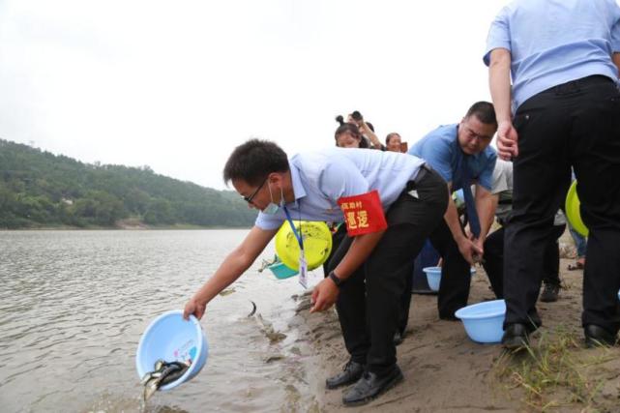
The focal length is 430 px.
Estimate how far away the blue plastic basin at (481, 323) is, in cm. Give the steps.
Endpoints: (455, 315), (505, 315)
True size ~ 27.0 cm
Size in pixels = 505 - 455 = 50 px
Distance = focal length * true size / size in pixels = 430 * 27.0 / 50 = 232.2 cm
